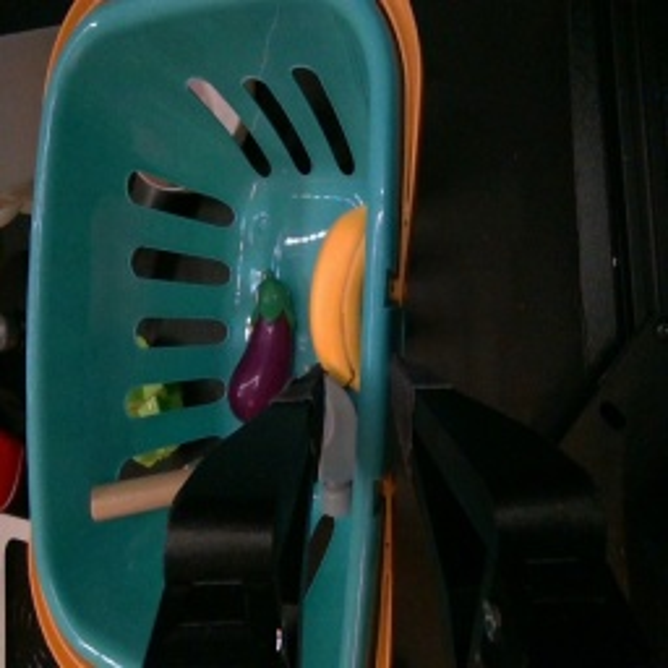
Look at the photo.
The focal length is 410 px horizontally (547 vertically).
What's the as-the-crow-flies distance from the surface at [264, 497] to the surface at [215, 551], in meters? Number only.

0.011

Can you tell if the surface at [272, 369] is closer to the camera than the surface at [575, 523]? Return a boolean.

False

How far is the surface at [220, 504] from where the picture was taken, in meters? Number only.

0.072

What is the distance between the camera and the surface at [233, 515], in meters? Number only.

0.071

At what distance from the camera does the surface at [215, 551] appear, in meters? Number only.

0.070

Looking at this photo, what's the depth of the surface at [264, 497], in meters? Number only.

0.074

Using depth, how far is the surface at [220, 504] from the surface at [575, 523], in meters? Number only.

0.062

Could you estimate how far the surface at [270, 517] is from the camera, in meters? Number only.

0.071

